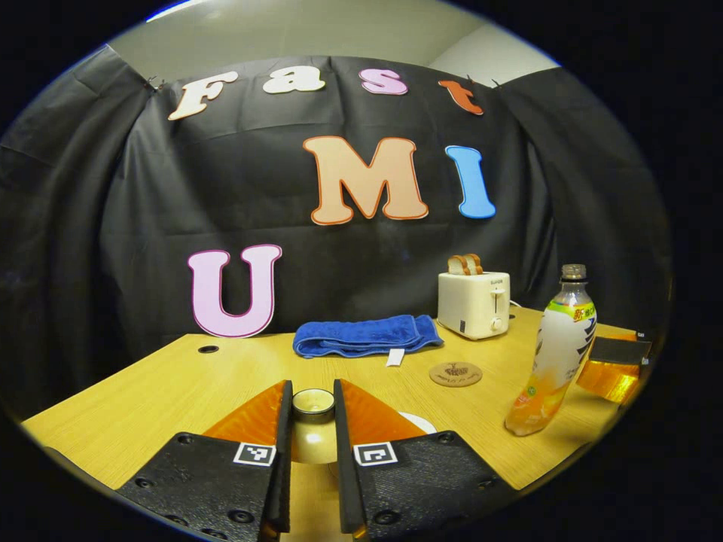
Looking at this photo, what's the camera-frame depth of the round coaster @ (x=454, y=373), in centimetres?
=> 34.8
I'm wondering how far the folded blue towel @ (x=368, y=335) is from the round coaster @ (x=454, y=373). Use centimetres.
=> 23.0
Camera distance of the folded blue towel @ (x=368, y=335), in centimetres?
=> 52.6
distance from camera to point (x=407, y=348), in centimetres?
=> 47.8
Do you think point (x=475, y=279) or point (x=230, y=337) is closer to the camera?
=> point (x=475, y=279)
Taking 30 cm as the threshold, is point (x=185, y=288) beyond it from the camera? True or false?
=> True.
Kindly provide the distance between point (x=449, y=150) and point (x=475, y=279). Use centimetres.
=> 53.9
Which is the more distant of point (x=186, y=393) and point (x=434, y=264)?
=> point (x=434, y=264)
